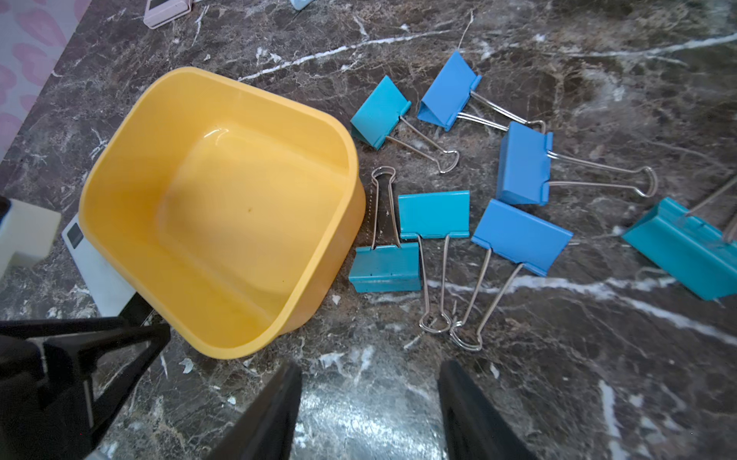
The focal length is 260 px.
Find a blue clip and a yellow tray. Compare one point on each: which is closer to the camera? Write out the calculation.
Blue clip: at (433, 214), depth ~ 19.3 cm
Yellow tray: at (223, 202), depth ~ 26.8 cm
Depths: 19.3 < 26.8
Closer to the camera: blue clip
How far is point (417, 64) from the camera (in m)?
0.249
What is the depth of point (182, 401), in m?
0.224
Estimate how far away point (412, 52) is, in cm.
25.5
